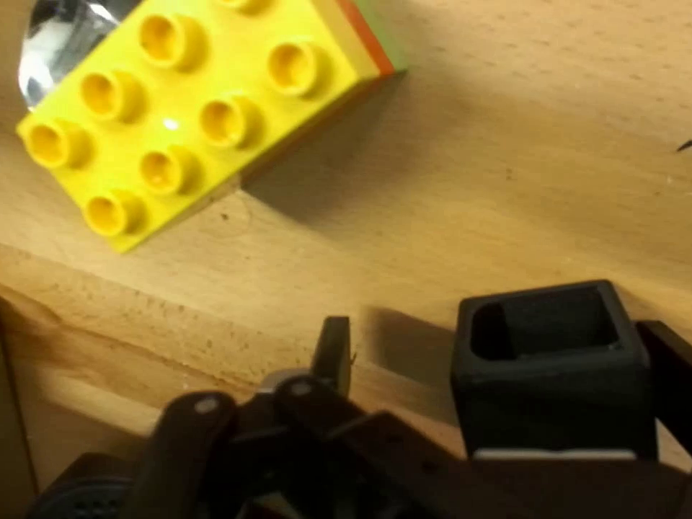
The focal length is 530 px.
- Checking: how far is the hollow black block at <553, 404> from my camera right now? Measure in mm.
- Approx. 122 millimeters.
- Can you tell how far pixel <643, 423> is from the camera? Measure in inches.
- Approx. 4.6 inches.
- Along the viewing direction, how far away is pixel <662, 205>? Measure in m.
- Approx. 0.135 meters.
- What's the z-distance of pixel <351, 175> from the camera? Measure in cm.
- Approx. 15.6 centimeters.
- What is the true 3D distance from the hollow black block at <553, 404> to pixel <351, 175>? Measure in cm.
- Approx. 8.3 centimeters.
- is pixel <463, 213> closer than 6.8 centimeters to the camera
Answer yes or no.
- No.
